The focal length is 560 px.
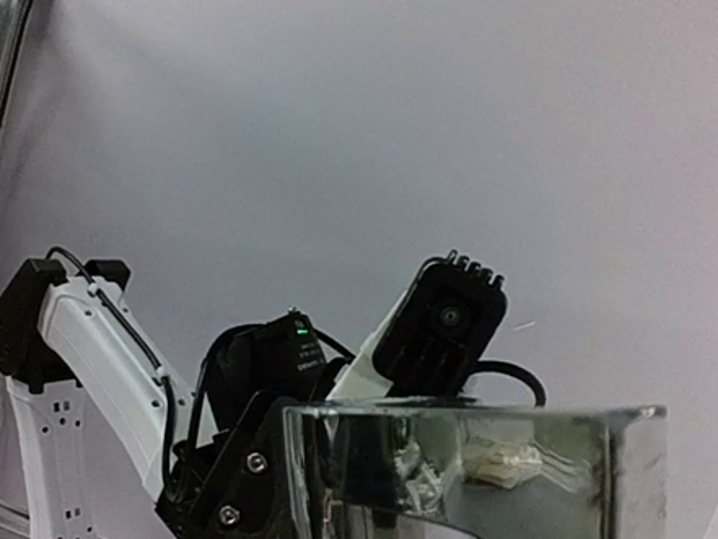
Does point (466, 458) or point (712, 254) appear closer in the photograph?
point (466, 458)

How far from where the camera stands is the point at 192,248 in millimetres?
610

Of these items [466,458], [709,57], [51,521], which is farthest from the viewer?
[709,57]

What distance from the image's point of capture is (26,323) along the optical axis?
38.6 centimetres

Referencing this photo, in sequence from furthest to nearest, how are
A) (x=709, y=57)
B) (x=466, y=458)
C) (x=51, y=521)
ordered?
(x=709, y=57)
(x=51, y=521)
(x=466, y=458)

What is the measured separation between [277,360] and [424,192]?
1.186ft

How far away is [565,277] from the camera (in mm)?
608

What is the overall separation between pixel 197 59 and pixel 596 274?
51.6cm

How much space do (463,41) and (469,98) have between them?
0.215ft

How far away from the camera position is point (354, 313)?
616 millimetres

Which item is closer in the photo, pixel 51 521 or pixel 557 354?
pixel 51 521

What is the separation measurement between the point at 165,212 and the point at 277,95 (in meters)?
0.181

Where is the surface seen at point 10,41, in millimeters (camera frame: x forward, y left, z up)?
(552, 425, 270)

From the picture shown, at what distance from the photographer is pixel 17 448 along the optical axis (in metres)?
0.654

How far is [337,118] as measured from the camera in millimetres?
590

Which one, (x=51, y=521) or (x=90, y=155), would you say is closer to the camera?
(x=51, y=521)

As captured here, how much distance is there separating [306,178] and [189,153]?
13.6cm

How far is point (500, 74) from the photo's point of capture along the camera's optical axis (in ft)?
1.904

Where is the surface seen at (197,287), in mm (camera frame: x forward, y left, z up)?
(616, 181, -21)

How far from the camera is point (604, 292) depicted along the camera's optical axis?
61.0cm

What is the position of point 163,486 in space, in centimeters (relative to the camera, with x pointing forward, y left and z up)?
(30.5, 11.7, -12.9)

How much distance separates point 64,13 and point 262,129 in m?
0.304

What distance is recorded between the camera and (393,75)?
58.3 centimetres
